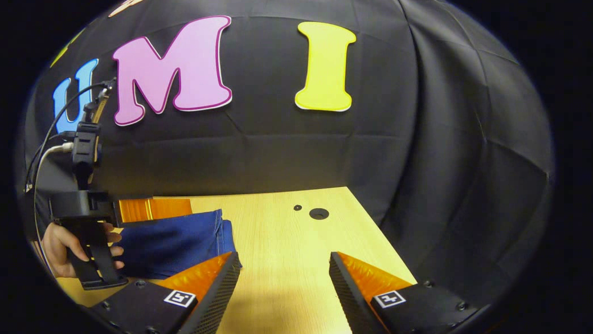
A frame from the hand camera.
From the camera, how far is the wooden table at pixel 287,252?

about 0.360 meters

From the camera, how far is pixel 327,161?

about 0.540 meters

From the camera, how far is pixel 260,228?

about 0.435 meters

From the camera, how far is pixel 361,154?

about 0.536 meters

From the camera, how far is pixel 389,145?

about 0.525 meters

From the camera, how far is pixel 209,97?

about 0.374 meters

